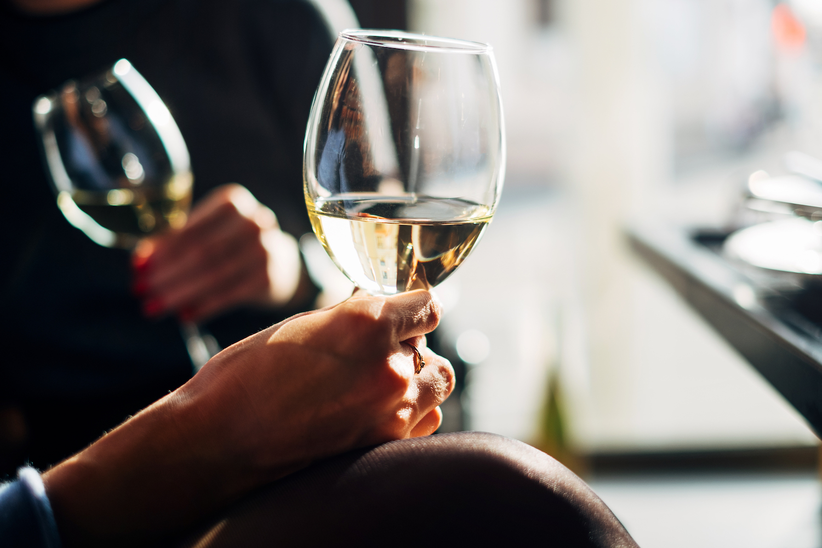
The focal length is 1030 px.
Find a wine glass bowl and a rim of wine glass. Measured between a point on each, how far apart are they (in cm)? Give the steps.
Wine glass bowl: pixel (404, 156), depth: about 43.7 cm
Rim of wine glass: pixel (414, 45), depth: about 42.7 cm
Offset in the image plane: about 4.5 cm
Depth offset = 43.7 - 42.7 = 1.0 cm
Straight-line distance = sqrt(offset in the image plane^2 + depth offset^2) = sqrt(4.5^2 + 1.0^2) = 4.6 cm
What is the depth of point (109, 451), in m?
0.411
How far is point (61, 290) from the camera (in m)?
0.807
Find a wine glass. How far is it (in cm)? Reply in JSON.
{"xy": [118, 165], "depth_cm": 62.5}
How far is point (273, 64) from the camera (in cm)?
85.4
